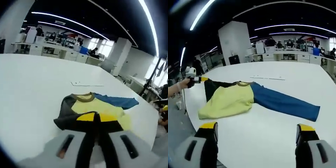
What is the depth value of the garment at pixel (98, 108) in feet? Reply in plain English.
Close to 1.1 ft.
What is the depth value of the spot at pixel (136, 41) in feet? Reply in plain English.
Close to 9.7 ft.
What is the depth value of the spot at pixel (129, 109) in feet? Reply in plain English.
Close to 1.3 ft.
What is the depth value of the spot at pixel (63, 56) in feet? Reply in plain English.
Close to 7.4 ft.
What is the depth value of the spot at pixel (125, 32) in feet? Reply in plain English.
Close to 9.1 ft.
